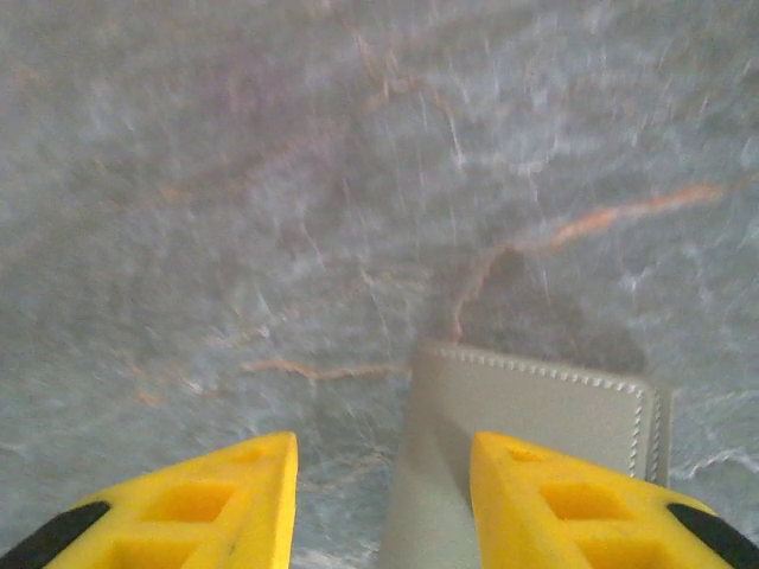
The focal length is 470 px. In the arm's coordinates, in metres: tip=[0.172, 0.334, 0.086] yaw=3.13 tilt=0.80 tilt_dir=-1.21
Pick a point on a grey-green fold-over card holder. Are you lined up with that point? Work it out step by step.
Grey-green fold-over card holder: at (607, 420)
Spot straight below the gripper: (460, 438)
Error right in the image ≈ 0.046 m
Error up in the image ≈ 0.006 m
Image right, in the arm's axes = (cos(yaw), sin(yaw)) = (cos(3.13), sin(3.13)) = (-1.000, 0.012)
Image up, in the arm's axes = (-sin(yaw), cos(yaw)) = (-0.012, -1.000)
Move = error right · image right + error up · image up = 0.046 · (-1.000, 0.012) + 0.006 · (-0.012, -1.000) = (-0.046, -0.005) m
Target = tip + move = (0.172, 0.334) + (-0.046, -0.005) = (0.126, 0.329) m
Distance to move = √((-0.046)² + (-0.005)²) = 0.046 m
Lined up (within 0.02 m)? 0.046 ≥ 0.02, so no
